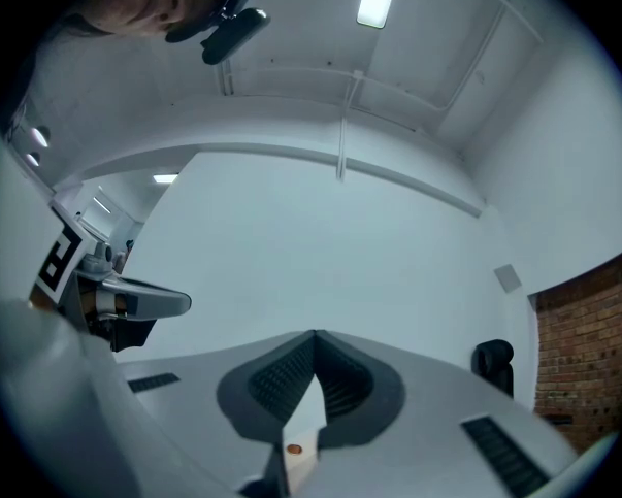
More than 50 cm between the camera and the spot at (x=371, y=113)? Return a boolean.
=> True
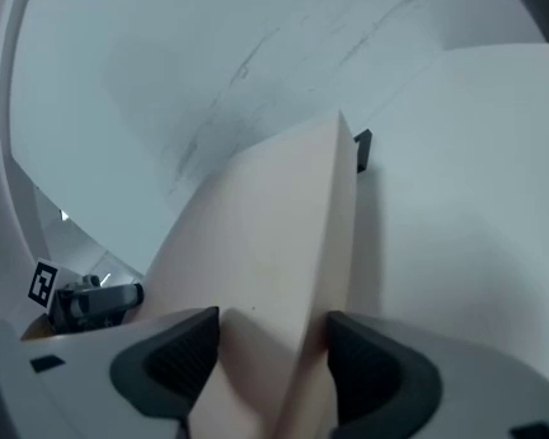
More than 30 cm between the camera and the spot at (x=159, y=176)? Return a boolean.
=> True
